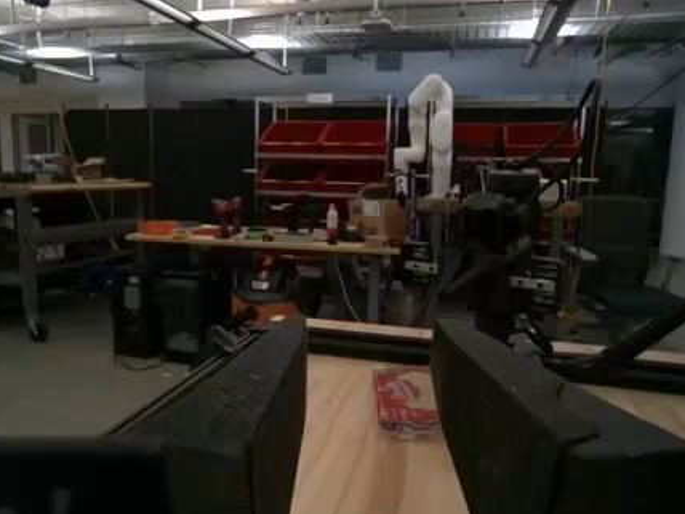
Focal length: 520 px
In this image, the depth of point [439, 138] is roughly 8 ft.
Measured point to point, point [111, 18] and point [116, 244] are 7 ft apart.
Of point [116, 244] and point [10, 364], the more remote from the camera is point [116, 244].
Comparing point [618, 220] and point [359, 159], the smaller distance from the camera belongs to point [618, 220].
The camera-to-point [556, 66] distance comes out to 15 ft.
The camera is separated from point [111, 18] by 15 ft.
